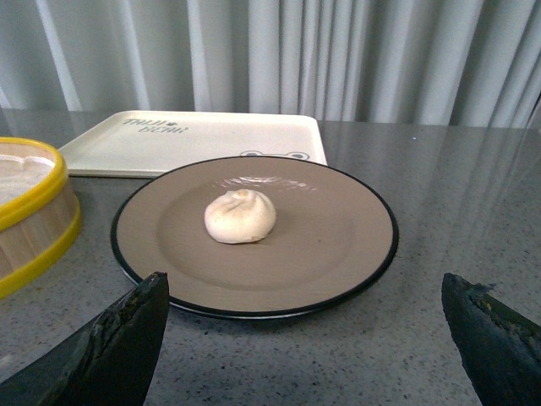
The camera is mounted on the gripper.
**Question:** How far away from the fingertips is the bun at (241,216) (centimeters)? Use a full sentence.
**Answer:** The distance separating the bun at (241,216) from the fingertips is 16.5 cm.

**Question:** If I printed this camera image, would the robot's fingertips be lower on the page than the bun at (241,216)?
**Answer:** Yes.

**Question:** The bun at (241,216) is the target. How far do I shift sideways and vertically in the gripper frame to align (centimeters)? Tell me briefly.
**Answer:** Go 3.1 cm left and 6.7 cm down.

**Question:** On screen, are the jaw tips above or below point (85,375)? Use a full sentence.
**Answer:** In the image, the jaw tips are above point (85,375).

